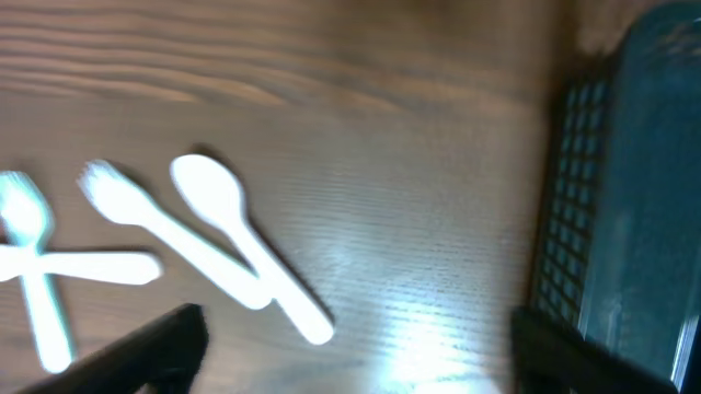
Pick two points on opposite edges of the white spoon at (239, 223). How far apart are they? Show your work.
Actual size ≈ 16.2 cm
Endpoints: (181, 157), (333, 329)
Size in pixels = sqrt((333 - 181)^2 + (329 - 157)^2) = 230 px
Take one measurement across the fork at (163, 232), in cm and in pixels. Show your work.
Actual size ≈ 16.3 cm
Endpoints: (84, 172), (260, 307)
Size in pixels = sqrt((260 - 84)^2 + (307 - 172)^2) = 222 px
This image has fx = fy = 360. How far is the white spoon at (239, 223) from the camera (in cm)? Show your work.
Distance = focal length * actual size / size in pixels = 360 * 16.2 / 230 = 25.4 cm
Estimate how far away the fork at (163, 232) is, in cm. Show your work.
Distance = focal length * actual size / size in pixels = 360 * 16.3 / 222 = 26.4 cm
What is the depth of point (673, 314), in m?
0.23
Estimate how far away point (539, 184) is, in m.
0.23
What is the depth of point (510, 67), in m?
0.22
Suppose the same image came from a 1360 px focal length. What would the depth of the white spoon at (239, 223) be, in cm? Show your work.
Distance = focal length * actual size / size in pixels = 1360 * 16.2 / 230 = 95.8 cm
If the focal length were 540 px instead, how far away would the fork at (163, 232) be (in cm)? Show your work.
Distance = focal length * actual size / size in pixels = 540 * 16.3 / 222 = 39.6 cm
